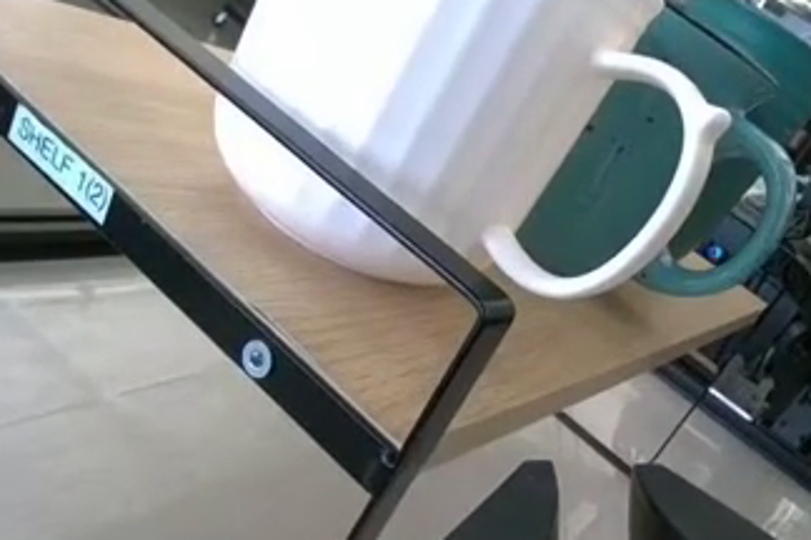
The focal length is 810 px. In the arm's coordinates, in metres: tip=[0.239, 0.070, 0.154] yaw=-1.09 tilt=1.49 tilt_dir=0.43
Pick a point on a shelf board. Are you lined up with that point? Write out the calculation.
Shelf board: pixel (374, 331)
Spot straight below the gripper: below the image
Error right in the image ≈ -0.033 m
Error up in the image ≈ 0.085 m
Image right, in the arm's axes = (cos(yaw), sin(yaw)) = (cos(-1.09), sin(-1.09)) = (0.462, -0.887)
Image up, in the arm's axes = (-sin(yaw), cos(yaw)) = (0.887, 0.462)
Move = error right × image right + error up × image up = -0.033 × (0.462, -0.887) + 0.085 × (0.887, 0.462) = (0.060, 0.069) m
Goal = tip + move = (0.239, 0.070) + (0.060, 0.069) = (0.299, 0.139) m
Length of the move = √(0.060² + 0.069²) = 0.091 m
Lined up (within 0.02 m)? 0.091 ≥ 0.02, so no
